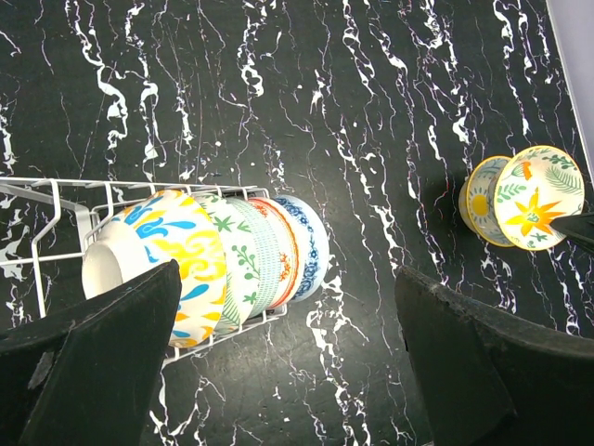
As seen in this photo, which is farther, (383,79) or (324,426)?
(383,79)

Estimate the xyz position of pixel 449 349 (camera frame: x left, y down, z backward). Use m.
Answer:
(-0.043, 0.034, -0.098)

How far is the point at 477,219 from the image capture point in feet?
1.502

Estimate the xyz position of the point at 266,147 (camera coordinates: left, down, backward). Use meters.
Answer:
(0.030, -0.099, -0.464)

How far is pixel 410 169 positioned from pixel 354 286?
185 mm

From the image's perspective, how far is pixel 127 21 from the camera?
1.423 feet

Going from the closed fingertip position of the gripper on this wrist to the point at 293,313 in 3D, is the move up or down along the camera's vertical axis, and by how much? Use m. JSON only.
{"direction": "down", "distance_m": 0.091}

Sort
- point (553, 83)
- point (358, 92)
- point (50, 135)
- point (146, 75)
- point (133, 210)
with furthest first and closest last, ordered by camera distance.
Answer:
point (553, 83), point (358, 92), point (146, 75), point (50, 135), point (133, 210)

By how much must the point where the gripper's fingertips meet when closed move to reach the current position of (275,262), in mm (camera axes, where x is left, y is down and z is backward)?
(11, 12, -155)

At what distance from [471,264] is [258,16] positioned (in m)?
0.454

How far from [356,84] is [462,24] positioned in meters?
0.220

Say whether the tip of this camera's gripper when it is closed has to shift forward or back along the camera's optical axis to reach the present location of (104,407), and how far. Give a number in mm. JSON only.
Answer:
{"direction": "back", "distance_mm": 61}

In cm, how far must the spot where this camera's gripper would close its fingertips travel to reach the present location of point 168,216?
12.5

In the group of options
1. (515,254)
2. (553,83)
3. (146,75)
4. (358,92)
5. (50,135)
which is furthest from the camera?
(553,83)

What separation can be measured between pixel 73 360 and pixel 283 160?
0.409 m

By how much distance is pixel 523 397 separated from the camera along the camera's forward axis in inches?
2.65

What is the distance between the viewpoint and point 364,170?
0.496 metres

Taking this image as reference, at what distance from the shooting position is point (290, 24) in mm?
488

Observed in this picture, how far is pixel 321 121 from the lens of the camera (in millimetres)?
487

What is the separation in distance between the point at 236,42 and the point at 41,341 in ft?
1.555

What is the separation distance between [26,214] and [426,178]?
0.500m

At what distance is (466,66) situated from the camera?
55.8 cm

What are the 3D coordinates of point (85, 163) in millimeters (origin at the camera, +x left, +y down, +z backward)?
(231, -70, -408)

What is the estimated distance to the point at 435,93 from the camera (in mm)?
538

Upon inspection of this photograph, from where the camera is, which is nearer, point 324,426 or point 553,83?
point 324,426

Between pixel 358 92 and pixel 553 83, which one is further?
pixel 553 83

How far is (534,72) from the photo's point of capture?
23.32 inches
